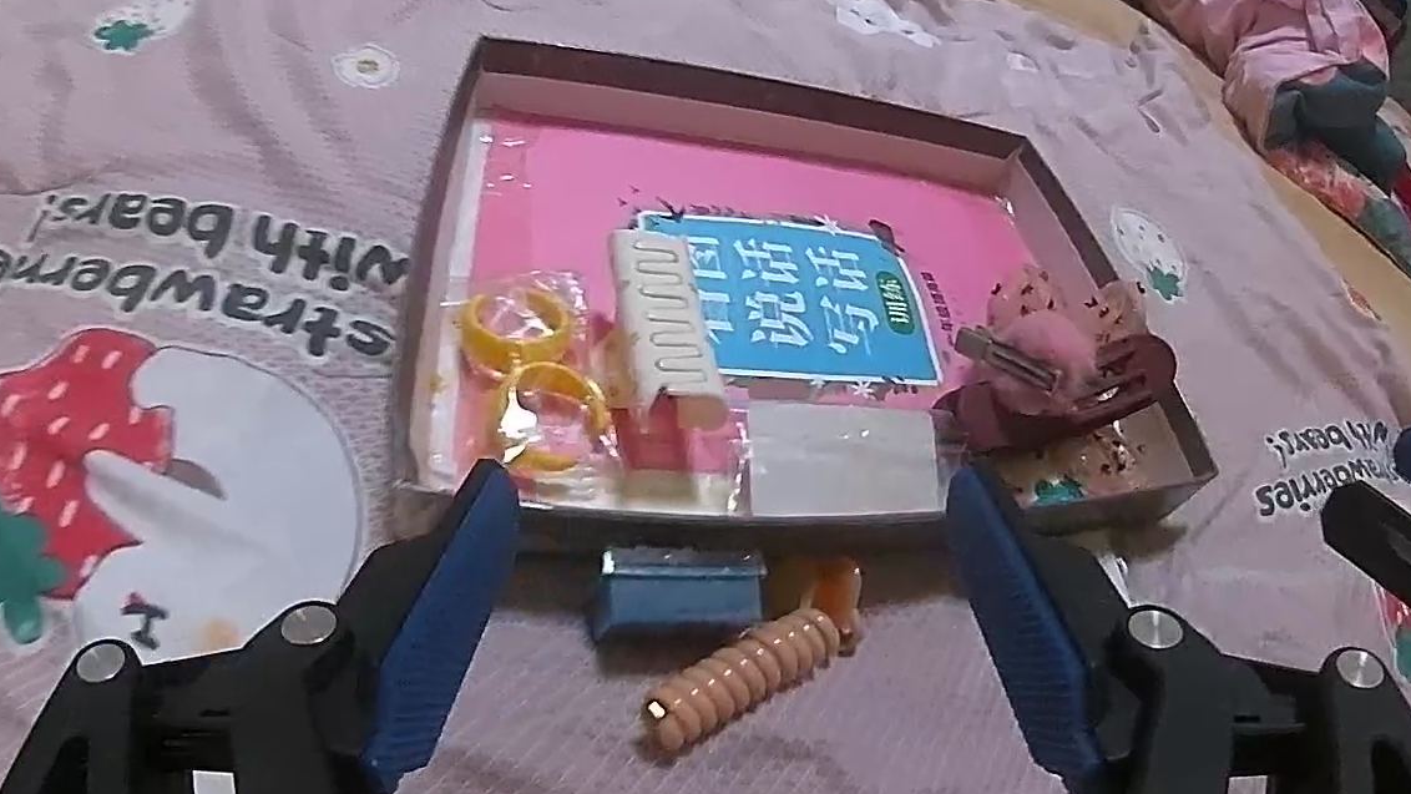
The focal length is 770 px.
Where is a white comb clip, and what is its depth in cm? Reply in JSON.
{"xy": [661, 315], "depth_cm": 23.8}
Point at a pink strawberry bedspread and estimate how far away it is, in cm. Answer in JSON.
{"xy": [106, 141], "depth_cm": 24.9}
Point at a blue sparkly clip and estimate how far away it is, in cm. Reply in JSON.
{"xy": [673, 596], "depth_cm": 18.6}
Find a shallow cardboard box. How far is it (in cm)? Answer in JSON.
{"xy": [779, 87], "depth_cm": 37.2}
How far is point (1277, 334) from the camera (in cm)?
40.8
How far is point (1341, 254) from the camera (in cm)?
61.7
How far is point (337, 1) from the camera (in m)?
0.362
